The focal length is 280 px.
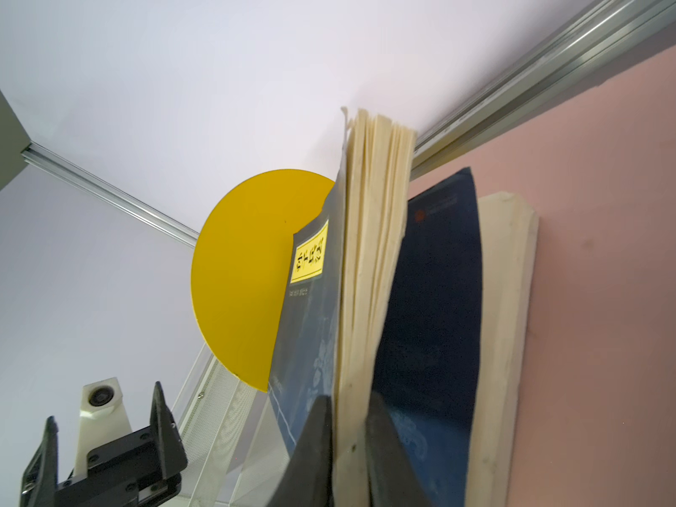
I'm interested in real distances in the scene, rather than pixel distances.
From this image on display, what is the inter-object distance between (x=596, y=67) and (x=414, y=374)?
23.1 cm

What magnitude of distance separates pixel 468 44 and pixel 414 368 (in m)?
0.244

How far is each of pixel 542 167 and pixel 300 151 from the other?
30.1 centimetres

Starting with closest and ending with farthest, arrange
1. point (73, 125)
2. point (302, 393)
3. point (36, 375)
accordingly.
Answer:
point (302, 393), point (73, 125), point (36, 375)

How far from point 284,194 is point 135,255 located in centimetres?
59.9

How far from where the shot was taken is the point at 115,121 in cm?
46.5

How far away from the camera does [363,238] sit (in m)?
0.083

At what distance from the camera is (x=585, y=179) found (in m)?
0.127

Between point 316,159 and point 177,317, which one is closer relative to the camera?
point 316,159

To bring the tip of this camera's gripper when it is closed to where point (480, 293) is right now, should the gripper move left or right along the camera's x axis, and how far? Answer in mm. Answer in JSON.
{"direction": "right", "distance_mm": 54}

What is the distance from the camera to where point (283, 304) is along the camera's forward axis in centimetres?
25.4

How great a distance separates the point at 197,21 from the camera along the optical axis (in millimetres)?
283

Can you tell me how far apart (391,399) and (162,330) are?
707 mm

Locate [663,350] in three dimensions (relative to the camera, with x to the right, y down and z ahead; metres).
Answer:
(0.100, 0.028, 0.085)

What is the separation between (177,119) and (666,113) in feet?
1.619

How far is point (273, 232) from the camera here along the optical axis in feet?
0.854

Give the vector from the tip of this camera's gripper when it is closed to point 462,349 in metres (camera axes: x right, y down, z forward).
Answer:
(0.047, -0.013, 0.016)

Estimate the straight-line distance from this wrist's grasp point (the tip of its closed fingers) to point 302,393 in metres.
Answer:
0.057

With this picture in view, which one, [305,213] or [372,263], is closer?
[372,263]

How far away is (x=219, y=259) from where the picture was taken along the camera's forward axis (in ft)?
0.775

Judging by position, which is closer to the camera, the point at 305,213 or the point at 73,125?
the point at 305,213

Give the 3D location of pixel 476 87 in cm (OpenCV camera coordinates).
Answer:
(12.7, -14.2, 25.3)

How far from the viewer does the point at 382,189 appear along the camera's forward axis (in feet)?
0.275

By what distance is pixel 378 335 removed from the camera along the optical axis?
83 mm

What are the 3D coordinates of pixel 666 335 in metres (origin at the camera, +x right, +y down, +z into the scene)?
(0.102, 0.024, 0.086)

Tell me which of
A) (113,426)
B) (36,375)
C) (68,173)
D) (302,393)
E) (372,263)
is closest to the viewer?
(372,263)

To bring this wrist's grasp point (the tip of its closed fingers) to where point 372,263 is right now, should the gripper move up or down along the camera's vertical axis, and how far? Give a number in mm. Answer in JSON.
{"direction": "up", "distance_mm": 45}
